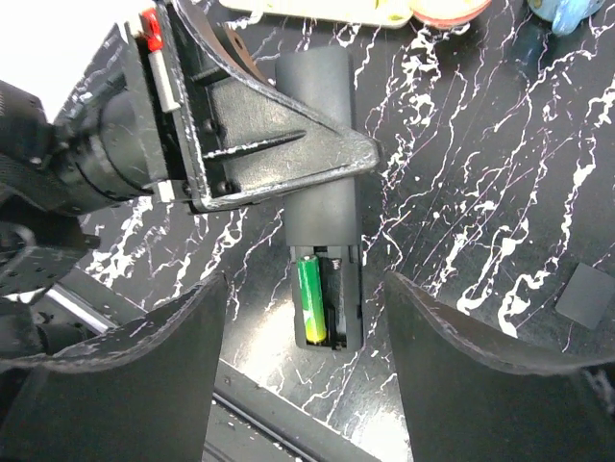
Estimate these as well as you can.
**Question:** Tell which is farther away: the point at x=323, y=124 or the point at x=583, y=275. Answer in a sentence.
**Answer:** The point at x=583, y=275 is farther.

**Question:** If I'm looking through this camera, how far away is the point at x=153, y=35 in m? Tell me briefly.
**Answer:** About 0.177 meters.

**Question:** which is nearer, the point at x=266, y=78 or the point at x=445, y=323
Answer in a sentence.
**Answer:** The nearer one is the point at x=445, y=323.

**Question:** Say the depth of the point at x=304, y=143. Give it in m. Tell me briefly.
**Answer:** Approximately 0.174 meters.

